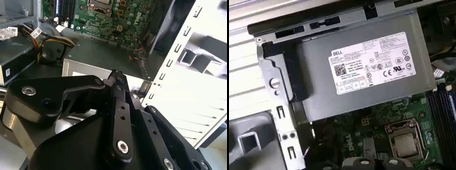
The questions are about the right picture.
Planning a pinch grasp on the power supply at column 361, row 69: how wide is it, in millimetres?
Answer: 75 mm, roughly.
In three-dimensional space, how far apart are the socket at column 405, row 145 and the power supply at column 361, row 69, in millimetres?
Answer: 195 mm or so.
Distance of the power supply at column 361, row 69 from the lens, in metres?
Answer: Around 0.223 m.
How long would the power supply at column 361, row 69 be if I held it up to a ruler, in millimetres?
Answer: It's about 121 mm long.
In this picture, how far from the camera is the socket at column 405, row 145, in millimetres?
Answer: I'd say 363 mm.
